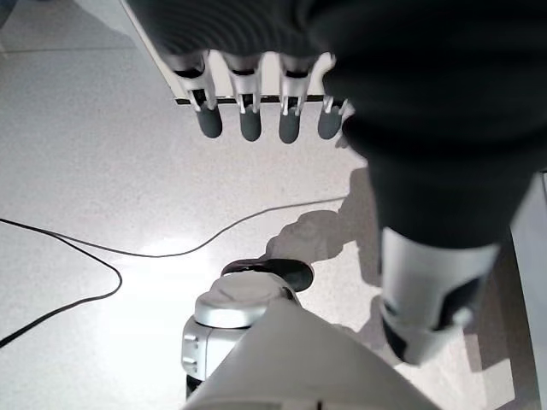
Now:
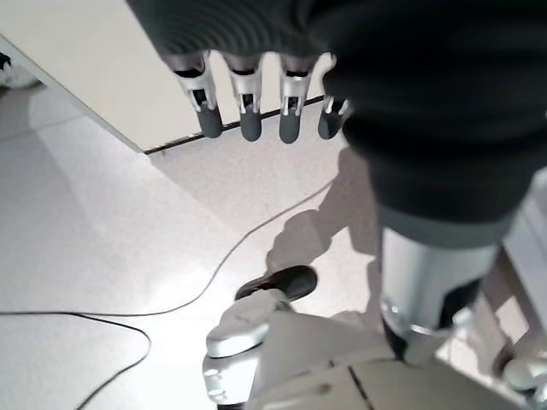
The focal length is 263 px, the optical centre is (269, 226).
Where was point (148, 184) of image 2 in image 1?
[171, 133]
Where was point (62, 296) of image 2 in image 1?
[55, 218]
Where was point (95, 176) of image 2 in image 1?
[122, 110]
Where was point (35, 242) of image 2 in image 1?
[45, 157]
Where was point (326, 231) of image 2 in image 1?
[334, 233]
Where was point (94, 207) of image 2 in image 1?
[111, 141]
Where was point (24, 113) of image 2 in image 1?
[72, 29]
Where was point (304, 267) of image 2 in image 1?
[302, 264]
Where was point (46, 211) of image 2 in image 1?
[64, 130]
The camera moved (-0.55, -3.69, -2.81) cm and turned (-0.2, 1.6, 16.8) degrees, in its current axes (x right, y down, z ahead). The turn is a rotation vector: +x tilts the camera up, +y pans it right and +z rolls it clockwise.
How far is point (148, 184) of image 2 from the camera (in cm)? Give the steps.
In image 1: (171, 133)
Lens distortion: small
Corrected for the turn = (171, 133) rotated by (0.2, -1.6, -16.8) degrees = (139, 165)
Parallax in y = 165 - 184 = -19 px
Pixels from centre = 165 - 226 = -61 px
Depth = (focal length · move down - pixels from centre · move ahead) / parallax = (263 · (-3.69) - (-61) · (-2.81)) / (-19) = (-970.47 - 171.41) / (-19) = -1141.88 / (-19) = 60.1 cm
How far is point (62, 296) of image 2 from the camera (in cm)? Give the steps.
In image 1: (55, 218)
Lens distortion: small
Corrected for the turn = (55, 218) rotated by (0.2, -1.6, -16.8) degrees = (50, 282)
Parallax in y = 282 - 296 = -14 px
Pixels from centre = 282 - 226 = 56 px
Depth = (focal length · move down - pixels from centre · move ahead) / parallax = (263 · (-3.69) - 56 · (-2.81)) / (-14) = (-970.47 - (-157.36)) / (-14) = -813.11 / (-14) = 58.1 cm
